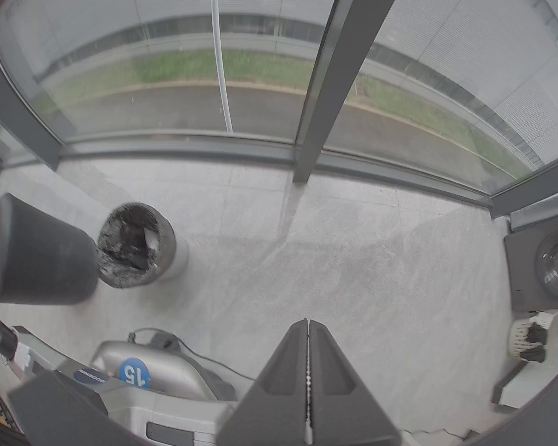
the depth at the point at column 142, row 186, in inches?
29.6
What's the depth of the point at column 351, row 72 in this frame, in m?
0.312
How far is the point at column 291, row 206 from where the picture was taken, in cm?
77.1
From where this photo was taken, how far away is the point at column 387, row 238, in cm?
75.6
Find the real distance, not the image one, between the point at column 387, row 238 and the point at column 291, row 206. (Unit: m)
0.451
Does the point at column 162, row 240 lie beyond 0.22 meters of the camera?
Yes
